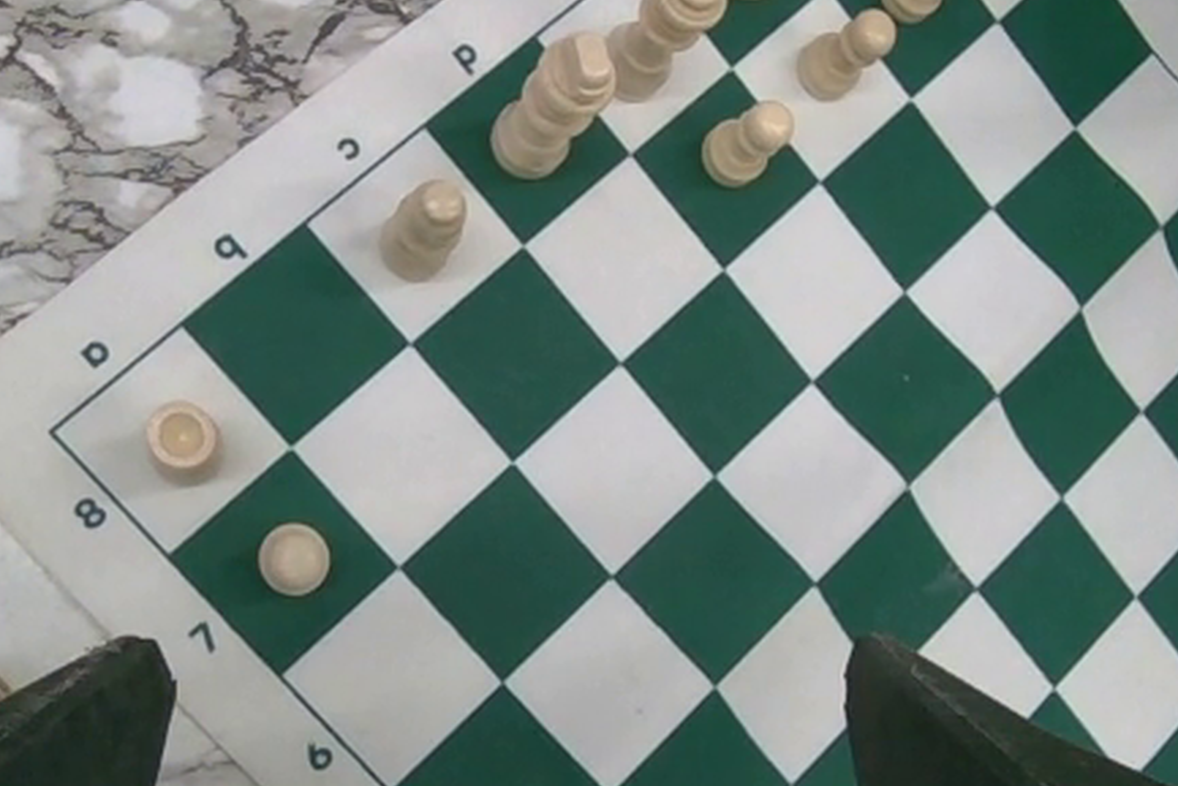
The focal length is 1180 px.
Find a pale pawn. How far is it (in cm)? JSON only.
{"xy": [850, 50], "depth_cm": 29.0}
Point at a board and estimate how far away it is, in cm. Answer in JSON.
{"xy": [986, 393], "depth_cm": 31.8}
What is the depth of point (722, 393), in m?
0.298
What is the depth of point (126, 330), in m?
0.261
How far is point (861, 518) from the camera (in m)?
0.307
